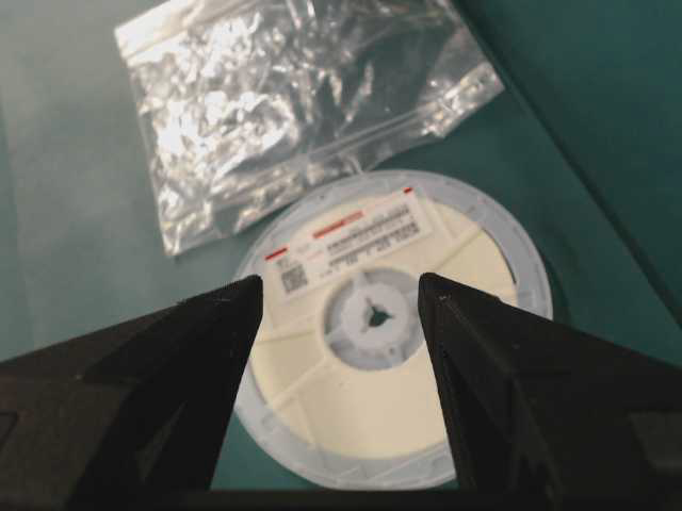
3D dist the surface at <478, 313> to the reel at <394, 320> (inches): 9
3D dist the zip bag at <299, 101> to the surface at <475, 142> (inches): 5
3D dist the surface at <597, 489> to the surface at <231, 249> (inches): 14
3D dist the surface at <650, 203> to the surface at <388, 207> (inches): 5
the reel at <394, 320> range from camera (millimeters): 355
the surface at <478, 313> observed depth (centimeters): 12
